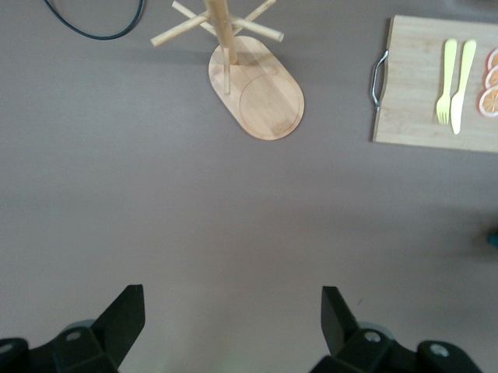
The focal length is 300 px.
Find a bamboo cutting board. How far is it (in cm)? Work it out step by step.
Pixel: (412, 88)
Opposite edges: (435, 147), (447, 20)
Size in the image = √((447 − 435)² + (147 − 20)²) = 128 px
Physical size ≈ 24.0 cm
Depth = focal length × physical size ÷ size in the image = 300 × 24.0 ÷ 128 = 56.2 cm
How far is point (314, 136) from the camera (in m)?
0.622
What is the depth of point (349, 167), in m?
0.632
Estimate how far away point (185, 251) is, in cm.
66.1
